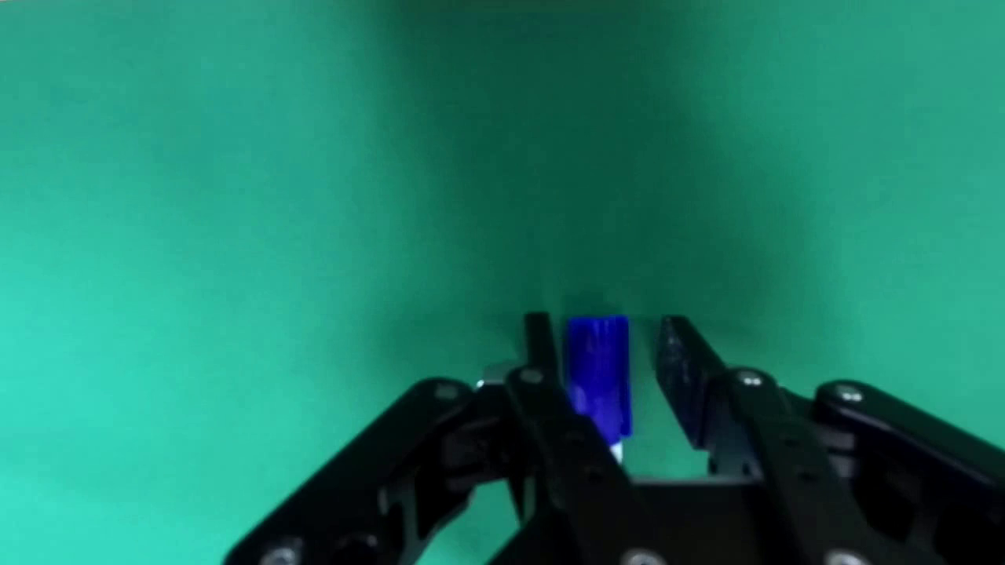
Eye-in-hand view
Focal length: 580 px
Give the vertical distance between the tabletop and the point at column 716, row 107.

Its height is 0.000 m.

